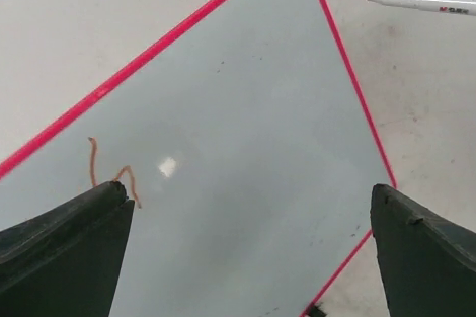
How far forward until the jaws are level with the marker at <474, 5>, in meters?
0.124 metres
Is the marker at <474, 5> leftward or rightward of the gripper?
Right
